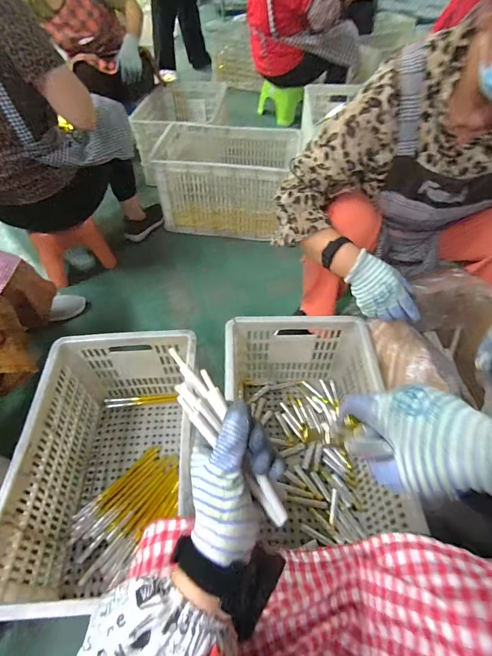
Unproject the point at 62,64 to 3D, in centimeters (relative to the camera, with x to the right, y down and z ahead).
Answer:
(-44.2, -63.5, 82.3)

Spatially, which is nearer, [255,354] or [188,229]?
[255,354]

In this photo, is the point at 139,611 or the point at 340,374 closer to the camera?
the point at 139,611

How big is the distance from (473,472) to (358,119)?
594mm

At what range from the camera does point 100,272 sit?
50.11 inches

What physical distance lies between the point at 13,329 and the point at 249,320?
0.49 meters

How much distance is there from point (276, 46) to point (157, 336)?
1.83m

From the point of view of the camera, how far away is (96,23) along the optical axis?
1.50 metres

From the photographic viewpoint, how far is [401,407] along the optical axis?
0.29m

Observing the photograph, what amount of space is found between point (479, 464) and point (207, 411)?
0.22 meters

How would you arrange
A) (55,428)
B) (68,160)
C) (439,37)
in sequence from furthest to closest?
(68,160)
(55,428)
(439,37)

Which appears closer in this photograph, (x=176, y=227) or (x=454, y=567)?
(x=454, y=567)

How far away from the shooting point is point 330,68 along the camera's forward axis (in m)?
2.03

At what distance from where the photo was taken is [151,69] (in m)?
1.61

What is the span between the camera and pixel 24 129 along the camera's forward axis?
83.6cm

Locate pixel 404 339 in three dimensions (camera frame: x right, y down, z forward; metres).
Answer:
(0.320, 0.023, 0.688)

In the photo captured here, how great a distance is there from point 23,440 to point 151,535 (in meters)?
0.35

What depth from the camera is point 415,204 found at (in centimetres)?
70.2

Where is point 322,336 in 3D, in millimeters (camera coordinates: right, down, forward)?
(178, 20, 798)

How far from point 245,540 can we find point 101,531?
56.7cm

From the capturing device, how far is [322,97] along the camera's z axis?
5.553 feet

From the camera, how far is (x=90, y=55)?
147.7 centimetres

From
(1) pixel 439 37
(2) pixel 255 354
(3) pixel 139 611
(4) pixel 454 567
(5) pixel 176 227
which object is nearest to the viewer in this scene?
(3) pixel 139 611
